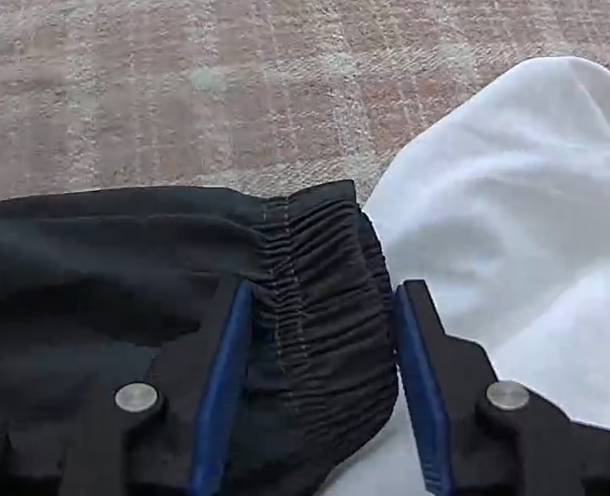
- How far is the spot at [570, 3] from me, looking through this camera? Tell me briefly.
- Seen from the camera, the spot at [570, 3] lies at a depth of 21.2 cm.
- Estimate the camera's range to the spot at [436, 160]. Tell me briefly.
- In this image, the depth of the spot at [436, 160] is roughly 16.6 cm.
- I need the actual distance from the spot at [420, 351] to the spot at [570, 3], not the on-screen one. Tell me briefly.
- Measured point to point, the spot at [420, 351] and the spot at [570, 3] are 20.1 cm apart.
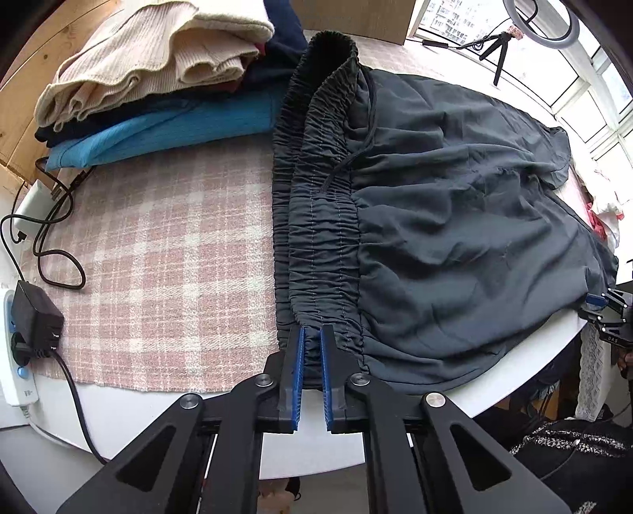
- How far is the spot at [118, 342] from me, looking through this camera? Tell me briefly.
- Seen from the camera, the spot at [118, 342] lies at a depth of 10.2 cm.
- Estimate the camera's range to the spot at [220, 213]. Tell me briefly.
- In this image, the depth of the spot at [220, 213] is roughly 13.1 cm.
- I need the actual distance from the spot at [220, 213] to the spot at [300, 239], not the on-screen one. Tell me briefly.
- Measured point to point, the spot at [220, 213] and the spot at [300, 239] are 5.1 cm apart.
